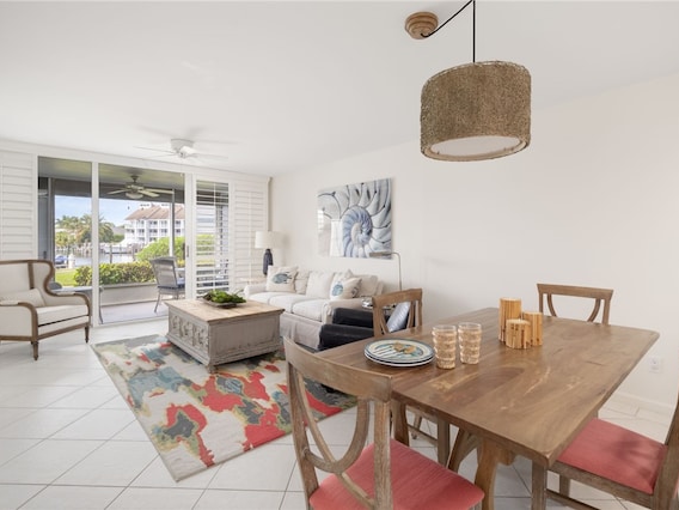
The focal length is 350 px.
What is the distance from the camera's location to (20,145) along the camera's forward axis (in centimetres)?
428

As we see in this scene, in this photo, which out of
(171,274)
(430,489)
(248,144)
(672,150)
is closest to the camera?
(430,489)

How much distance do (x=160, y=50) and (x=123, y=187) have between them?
4.83 meters

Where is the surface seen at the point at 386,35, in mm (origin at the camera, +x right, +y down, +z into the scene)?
(279, -1294, 2062)

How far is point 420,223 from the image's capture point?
4100 mm

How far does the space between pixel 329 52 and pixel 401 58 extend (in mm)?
478

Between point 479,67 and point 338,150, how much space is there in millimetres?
3471

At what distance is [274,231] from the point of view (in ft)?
19.9

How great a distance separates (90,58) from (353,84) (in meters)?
1.79

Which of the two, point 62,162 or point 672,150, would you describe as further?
point 62,162

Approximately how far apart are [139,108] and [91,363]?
2537 mm

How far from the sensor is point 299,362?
3.33 feet

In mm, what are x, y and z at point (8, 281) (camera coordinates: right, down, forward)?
(-3703, 302, 3959)

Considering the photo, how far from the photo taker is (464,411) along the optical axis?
0.97 m

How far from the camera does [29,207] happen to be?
4384mm

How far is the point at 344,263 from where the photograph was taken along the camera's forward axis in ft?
16.6

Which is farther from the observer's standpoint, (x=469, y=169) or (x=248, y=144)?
(x=248, y=144)

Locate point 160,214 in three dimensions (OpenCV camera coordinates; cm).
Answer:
(-351, -79, 691)

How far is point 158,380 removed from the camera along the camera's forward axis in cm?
308

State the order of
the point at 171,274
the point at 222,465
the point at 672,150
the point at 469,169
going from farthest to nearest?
1. the point at 171,274
2. the point at 469,169
3. the point at 672,150
4. the point at 222,465

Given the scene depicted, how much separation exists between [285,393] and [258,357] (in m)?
0.92

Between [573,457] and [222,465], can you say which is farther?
[222,465]

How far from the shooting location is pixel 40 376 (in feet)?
10.5
